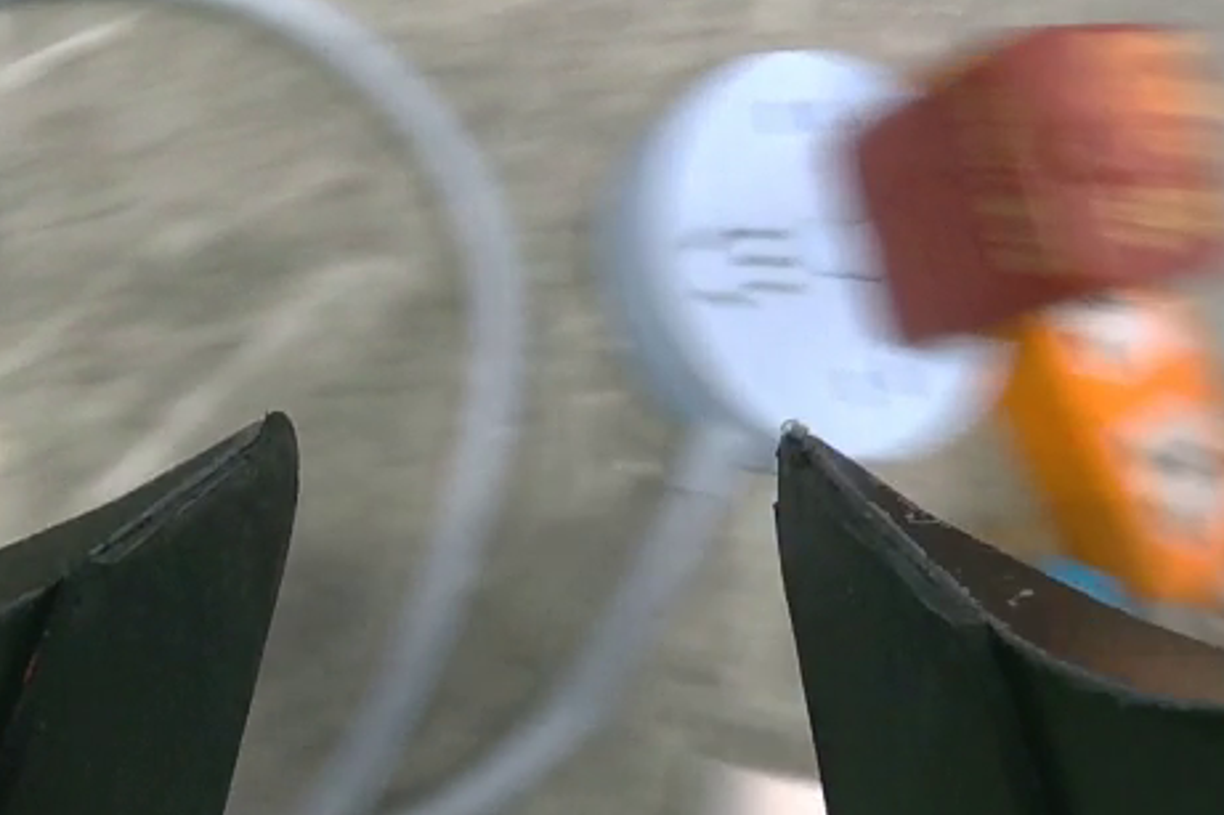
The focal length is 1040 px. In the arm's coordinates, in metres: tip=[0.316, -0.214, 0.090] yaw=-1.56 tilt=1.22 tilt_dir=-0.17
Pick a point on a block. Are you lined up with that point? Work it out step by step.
Block: at (1060, 168)
Spot straight below the gripper: (380, 506)
Offset right in the picture ≈ 0.102 m
Offset up in the picture ≈ 0.061 m
Picture right, in the arm's axes = (cos(yaw), sin(yaw)) = (cos(-1.56), sin(-1.56)) = (0.011, -1.000)
Picture up, in the arm's axes = (-sin(yaw), cos(yaw)) = (1.000, 0.011)
Move = offset right × picture right + offset up × picture up = 0.102 × (0.011, -1.000) + 0.061 × (1.000, 0.011) = (0.062, -0.101) m
New position = tip + move = (0.316, -0.214) + (0.062, -0.101) = (0.378, -0.315) m
Distance to move = √(0.062² + (-0.101)²) = 0.119 m
Lined up (within 0.02 m)? 0.119 ≥ 0.02, so no
